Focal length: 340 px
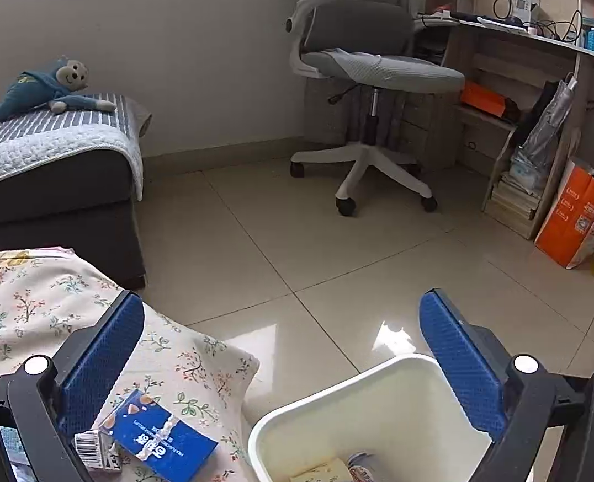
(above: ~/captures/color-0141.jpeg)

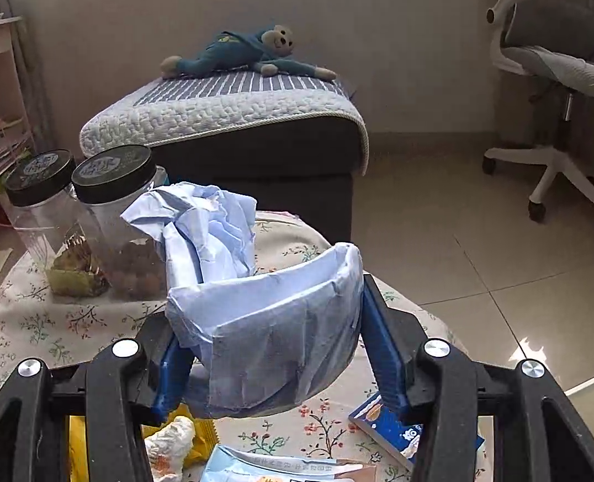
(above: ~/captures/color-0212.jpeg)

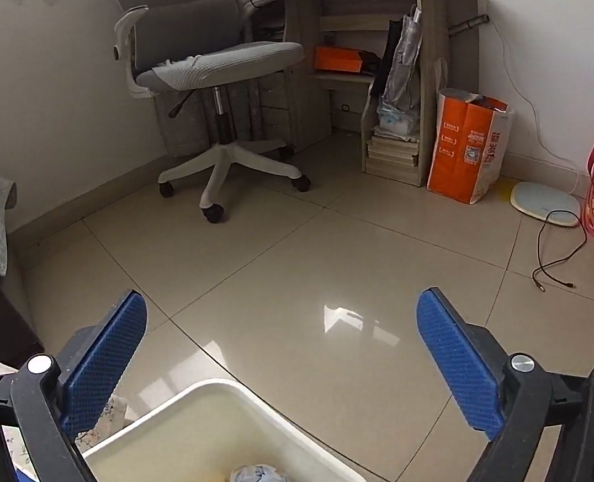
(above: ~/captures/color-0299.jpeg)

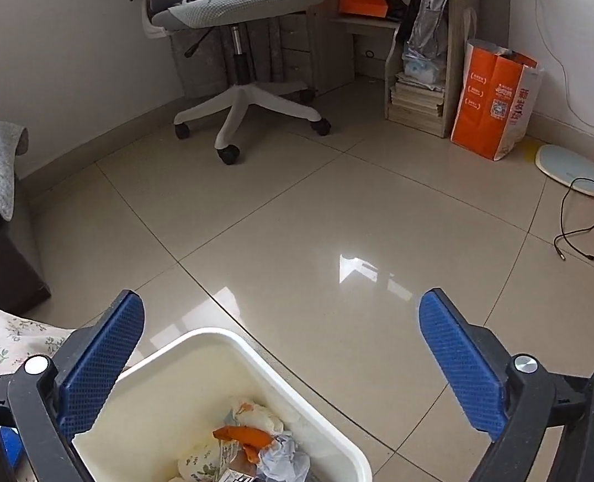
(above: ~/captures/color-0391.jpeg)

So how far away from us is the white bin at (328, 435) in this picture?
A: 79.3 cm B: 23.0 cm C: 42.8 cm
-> B: 23.0 cm
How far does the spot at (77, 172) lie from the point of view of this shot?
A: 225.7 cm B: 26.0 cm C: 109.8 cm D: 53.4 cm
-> C: 109.8 cm
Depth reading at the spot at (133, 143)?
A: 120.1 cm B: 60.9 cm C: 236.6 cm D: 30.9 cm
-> A: 120.1 cm
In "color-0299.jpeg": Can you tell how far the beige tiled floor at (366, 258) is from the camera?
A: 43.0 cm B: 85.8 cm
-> B: 85.8 cm
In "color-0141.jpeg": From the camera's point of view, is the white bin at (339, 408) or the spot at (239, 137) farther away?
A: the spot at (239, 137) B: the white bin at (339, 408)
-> A: the spot at (239, 137)
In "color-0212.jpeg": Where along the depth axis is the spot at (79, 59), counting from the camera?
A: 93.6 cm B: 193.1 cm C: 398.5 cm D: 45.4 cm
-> A: 93.6 cm
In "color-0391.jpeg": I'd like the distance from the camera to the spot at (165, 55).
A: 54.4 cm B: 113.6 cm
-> B: 113.6 cm
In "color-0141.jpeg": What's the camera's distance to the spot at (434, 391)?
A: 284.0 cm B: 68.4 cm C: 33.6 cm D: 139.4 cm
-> C: 33.6 cm
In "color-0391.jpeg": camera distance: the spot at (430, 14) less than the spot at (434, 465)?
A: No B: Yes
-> A: No
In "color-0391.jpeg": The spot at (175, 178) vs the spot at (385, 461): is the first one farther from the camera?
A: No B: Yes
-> B: Yes
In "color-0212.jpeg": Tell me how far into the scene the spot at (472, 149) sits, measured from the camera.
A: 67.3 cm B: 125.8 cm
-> B: 125.8 cm
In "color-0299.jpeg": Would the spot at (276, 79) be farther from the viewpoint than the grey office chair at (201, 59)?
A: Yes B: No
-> A: Yes
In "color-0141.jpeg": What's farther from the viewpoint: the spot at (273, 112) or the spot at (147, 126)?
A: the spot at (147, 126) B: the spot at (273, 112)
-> B: the spot at (273, 112)
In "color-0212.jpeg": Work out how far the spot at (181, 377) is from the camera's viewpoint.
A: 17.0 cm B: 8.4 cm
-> B: 8.4 cm
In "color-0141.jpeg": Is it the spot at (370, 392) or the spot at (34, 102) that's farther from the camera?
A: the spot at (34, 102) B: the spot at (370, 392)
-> A: the spot at (34, 102)
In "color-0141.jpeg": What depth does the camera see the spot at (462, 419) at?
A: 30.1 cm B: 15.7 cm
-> A: 30.1 cm
